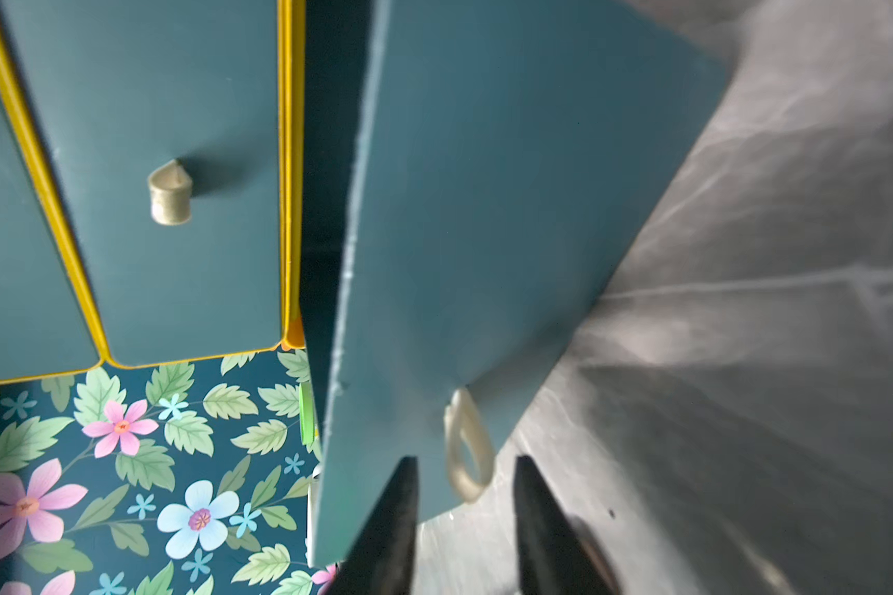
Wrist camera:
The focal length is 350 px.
1. How far back from the lens is the drawer at (147, 56) in meters? Number only.
0.111
2. Sideways and up-down adjustment to point the claw at the drawer at (147, 56) in meters? Number only. Count right and up as positive.
(-0.099, +0.097)
